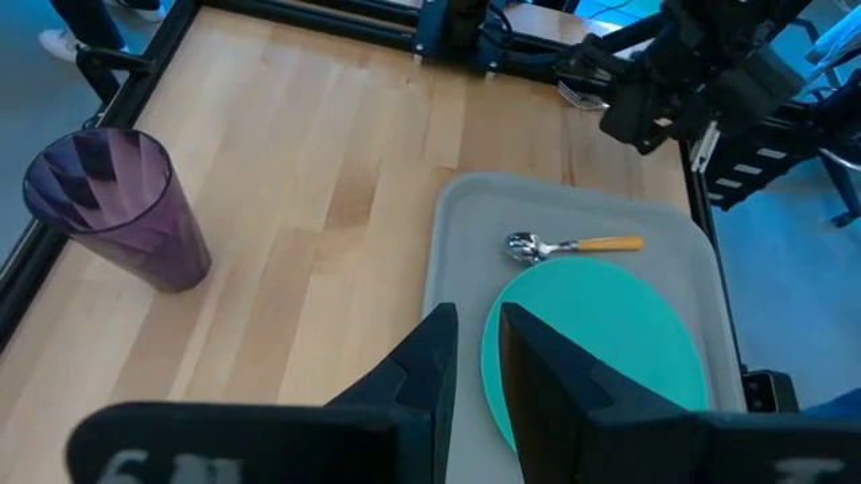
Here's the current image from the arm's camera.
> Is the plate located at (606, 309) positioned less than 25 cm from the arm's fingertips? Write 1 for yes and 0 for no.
0
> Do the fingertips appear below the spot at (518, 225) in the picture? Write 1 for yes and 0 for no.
1
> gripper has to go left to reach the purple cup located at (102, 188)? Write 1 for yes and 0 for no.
1
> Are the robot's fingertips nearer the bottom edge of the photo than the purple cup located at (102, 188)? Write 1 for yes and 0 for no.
1
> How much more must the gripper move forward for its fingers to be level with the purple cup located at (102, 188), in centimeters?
24.8
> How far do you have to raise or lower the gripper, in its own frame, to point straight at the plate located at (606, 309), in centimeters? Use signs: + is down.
18.5
